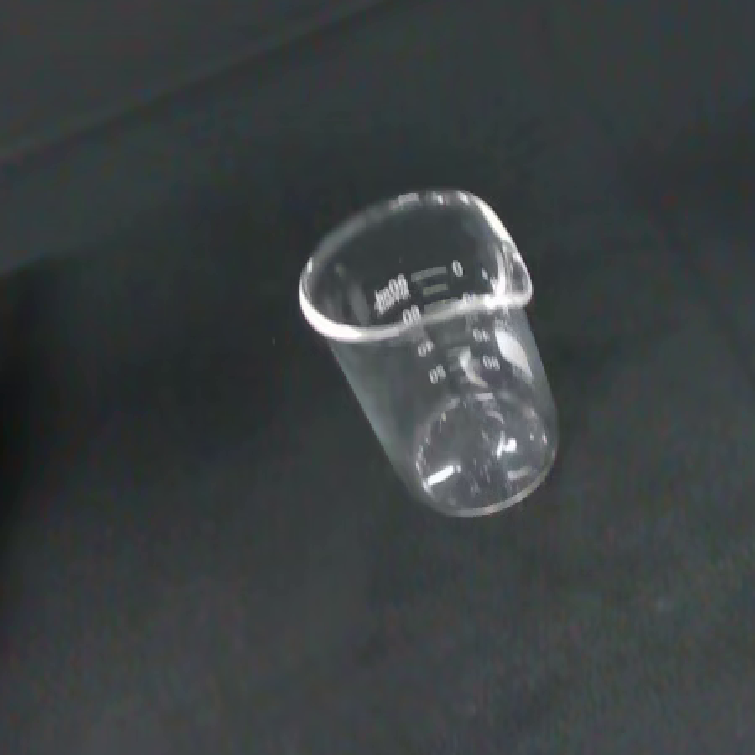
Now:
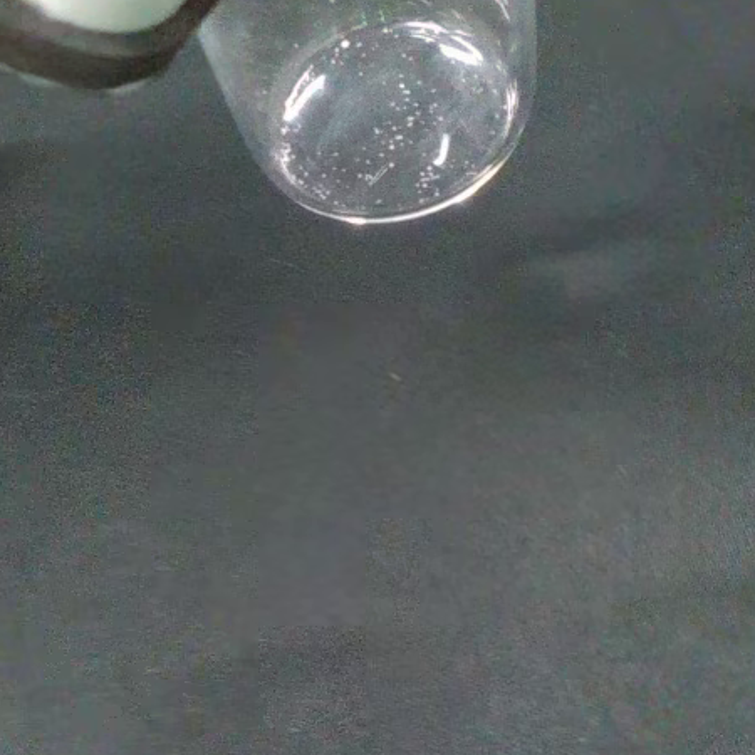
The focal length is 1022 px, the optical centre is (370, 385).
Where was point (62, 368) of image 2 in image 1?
[131, 457]
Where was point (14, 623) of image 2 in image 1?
[142, 660]
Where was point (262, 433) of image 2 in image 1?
[287, 489]
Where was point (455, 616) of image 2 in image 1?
[438, 608]
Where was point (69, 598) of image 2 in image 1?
[175, 636]
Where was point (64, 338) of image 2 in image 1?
[126, 431]
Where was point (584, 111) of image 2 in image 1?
[496, 163]
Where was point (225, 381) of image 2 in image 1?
[253, 450]
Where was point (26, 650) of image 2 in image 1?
[154, 678]
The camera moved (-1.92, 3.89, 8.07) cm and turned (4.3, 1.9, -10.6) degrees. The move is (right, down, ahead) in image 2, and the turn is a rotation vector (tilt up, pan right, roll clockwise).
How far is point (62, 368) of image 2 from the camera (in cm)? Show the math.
In image 1: (131, 457)
Lens distortion: small
With the camera's turn undone = (131, 457) rotated by (-4.3, -1.9, 10.6) degrees = (77, 486)
Shift in y = 486 - 368 = 118 px
Pixels from centre = 486 - 385 = 101 px
Depth = (focal length * move down - pixels from centre * move ahead) / shift = (1022 * 3.89 - 101 * 8.07) / 118 = (3975.58 - 815.07) / 118 = 3160.51 / 118 = 26.8 cm
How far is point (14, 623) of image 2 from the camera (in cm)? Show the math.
In image 1: (142, 660)
Lens distortion: small
With the camera's turn undone = (142, 660) rotated by (-4.3, -1.9, 10.6) degrees = (45, 695)
Shift in y = 695 - 623 = 72 px
Pixels from centre = 695 - 385 = 310 px
Depth = (focal length * move down - pixels from centre * move ahead) / shift = (1022 * 3.89 - 310 * 8.07) / 72 = (3975.58 - 2501.7) / 72 = 1473.88 / 72 = 20.5 cm
